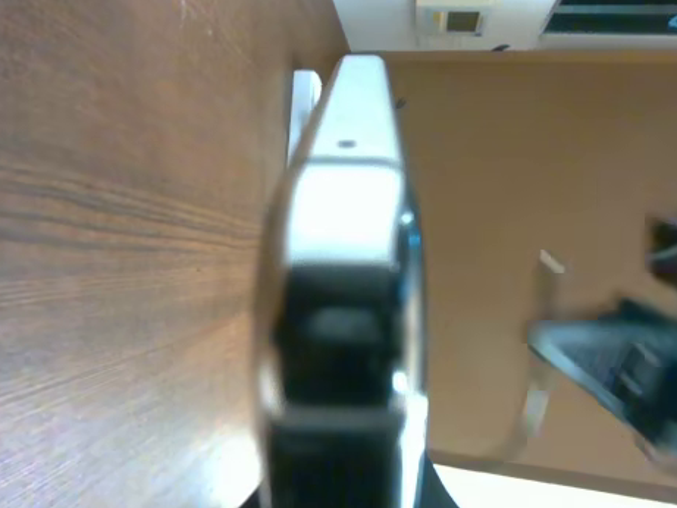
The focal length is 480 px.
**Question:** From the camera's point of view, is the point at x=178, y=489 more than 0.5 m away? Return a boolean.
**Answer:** false

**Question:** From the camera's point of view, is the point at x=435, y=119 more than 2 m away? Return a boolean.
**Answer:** false

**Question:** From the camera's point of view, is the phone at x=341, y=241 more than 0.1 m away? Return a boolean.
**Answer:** false

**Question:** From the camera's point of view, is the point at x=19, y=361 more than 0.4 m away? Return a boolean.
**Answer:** false

